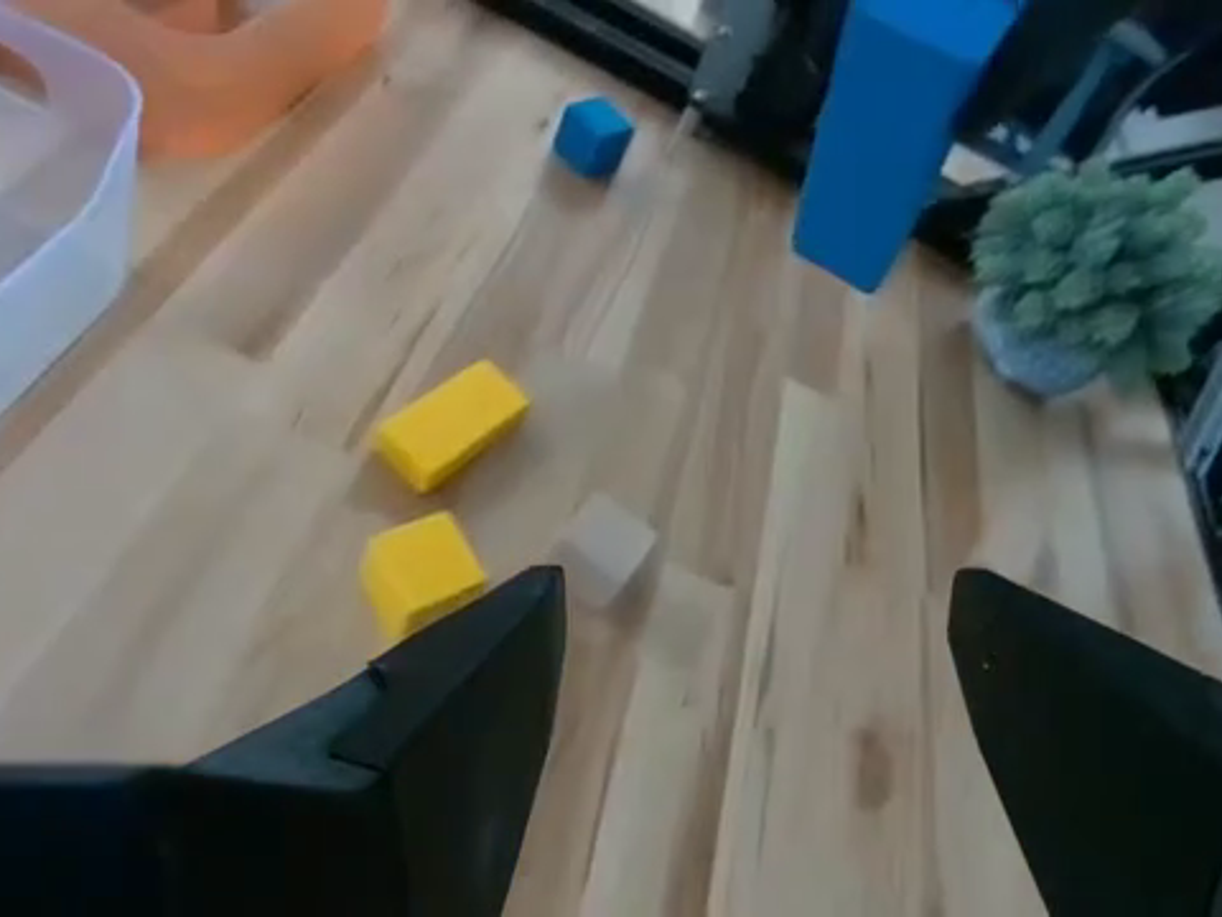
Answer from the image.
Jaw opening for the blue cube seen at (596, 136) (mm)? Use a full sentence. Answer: The blue cube seen at (596, 136) measures 42 millimetres across.
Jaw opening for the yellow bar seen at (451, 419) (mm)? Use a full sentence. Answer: The yellow bar seen at (451, 419) measures 32 millimetres across.
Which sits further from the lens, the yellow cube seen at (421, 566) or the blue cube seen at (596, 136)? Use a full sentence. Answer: In this photo, of the blue cube seen at (596, 136) and the yellow cube seen at (421, 566), the more distant one is the blue cube.
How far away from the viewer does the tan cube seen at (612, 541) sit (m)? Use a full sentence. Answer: The estimated depth of the tan cube seen at (612, 541) from the camera is 0.315 metres.
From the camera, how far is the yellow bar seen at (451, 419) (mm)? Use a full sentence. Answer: From the viewpoint of this photo, the yellow bar seen at (451, 419) is 331 millimetres away.
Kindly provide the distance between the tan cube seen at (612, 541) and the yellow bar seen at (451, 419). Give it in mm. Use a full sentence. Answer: In the real scene, the tan cube seen at (612, 541) and the yellow bar seen at (451, 419) are separated by 83 millimetres, point to point.
